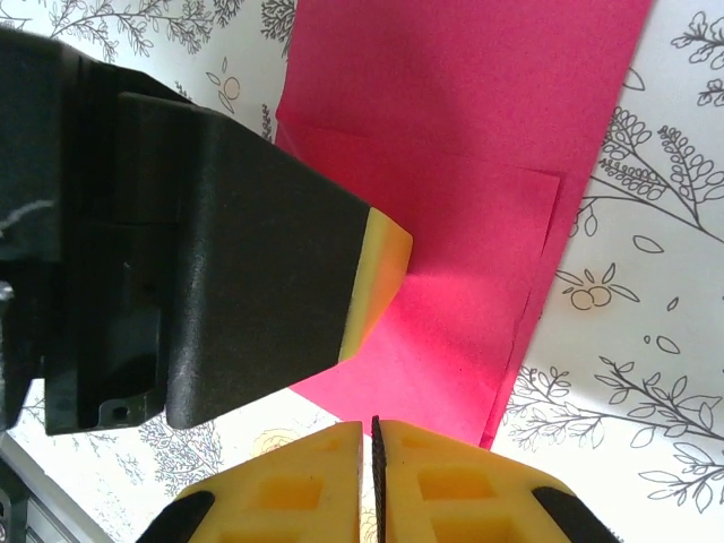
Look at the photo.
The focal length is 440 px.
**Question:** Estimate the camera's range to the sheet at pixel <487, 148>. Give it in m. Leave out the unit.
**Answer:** 0.113

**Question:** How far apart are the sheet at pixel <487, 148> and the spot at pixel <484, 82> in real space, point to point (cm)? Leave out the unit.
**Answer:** 1.7

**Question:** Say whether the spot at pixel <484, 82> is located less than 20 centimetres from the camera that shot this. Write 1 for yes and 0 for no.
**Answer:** 1

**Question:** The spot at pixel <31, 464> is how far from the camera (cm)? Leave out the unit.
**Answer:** 27.2

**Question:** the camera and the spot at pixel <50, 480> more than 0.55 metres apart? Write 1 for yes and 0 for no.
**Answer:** 0

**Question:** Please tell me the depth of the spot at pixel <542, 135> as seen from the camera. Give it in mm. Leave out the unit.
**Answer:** 107

